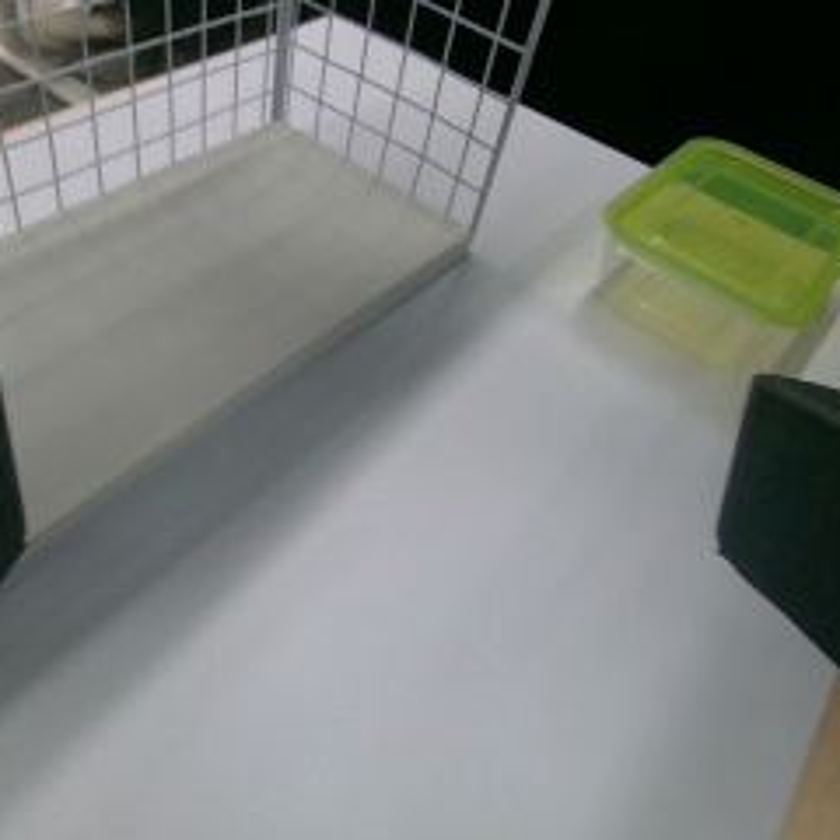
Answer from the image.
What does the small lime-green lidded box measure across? roughly 11.0 centimetres
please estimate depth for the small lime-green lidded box roughly 42.7 centimetres
